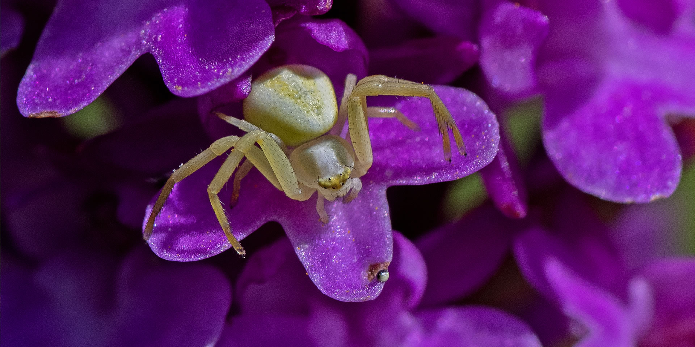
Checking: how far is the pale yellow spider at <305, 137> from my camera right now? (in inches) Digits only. 1.7
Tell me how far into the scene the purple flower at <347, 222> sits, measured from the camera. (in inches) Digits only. 1.7
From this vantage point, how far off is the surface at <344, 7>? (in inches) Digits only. 1.9
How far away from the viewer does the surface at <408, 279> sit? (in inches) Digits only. 1.8
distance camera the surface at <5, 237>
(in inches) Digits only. 1.9
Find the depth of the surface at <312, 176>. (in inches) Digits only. 1.8
